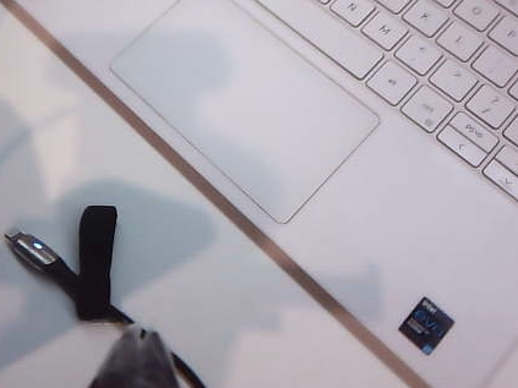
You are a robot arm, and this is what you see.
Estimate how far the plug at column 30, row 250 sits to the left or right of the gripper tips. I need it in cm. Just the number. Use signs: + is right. -6.2
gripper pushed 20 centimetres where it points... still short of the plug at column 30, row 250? No.
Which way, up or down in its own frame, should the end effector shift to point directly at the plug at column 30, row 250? down
